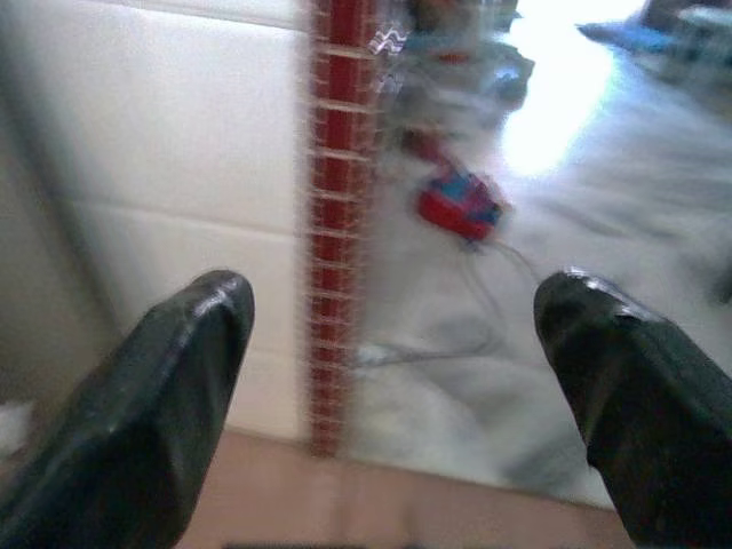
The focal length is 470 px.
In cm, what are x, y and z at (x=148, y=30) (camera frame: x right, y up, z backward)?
(-20.8, 22.8, -44.1)

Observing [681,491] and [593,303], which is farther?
[593,303]

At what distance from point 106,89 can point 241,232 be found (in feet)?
0.670

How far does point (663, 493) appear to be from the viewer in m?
0.063

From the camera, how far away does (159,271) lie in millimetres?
650

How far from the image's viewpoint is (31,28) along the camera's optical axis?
0.459 meters

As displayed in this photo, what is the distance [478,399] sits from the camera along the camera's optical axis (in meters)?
0.982

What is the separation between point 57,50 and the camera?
469 millimetres

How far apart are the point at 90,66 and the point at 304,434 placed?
2.160 ft

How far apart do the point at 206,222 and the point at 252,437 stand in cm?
49.8

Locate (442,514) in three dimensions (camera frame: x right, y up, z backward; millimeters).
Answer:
(131, -432, -829)

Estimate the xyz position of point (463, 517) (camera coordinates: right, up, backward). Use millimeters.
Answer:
(169, -438, -828)

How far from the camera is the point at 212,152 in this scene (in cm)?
51.1

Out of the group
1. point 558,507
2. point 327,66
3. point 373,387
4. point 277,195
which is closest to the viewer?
point 327,66

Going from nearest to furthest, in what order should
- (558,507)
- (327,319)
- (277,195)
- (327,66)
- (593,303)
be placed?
(593,303) → (327,66) → (277,195) → (327,319) → (558,507)

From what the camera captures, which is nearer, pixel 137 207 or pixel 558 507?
pixel 137 207

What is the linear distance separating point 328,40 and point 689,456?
0.424 metres

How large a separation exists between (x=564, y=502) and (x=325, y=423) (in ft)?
1.518

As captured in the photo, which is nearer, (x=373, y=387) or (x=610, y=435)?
(x=610, y=435)

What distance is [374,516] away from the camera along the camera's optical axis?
2.702 feet

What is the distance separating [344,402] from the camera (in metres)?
0.816

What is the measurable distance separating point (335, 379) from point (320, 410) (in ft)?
0.319

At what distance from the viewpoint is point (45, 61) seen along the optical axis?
0.479 m
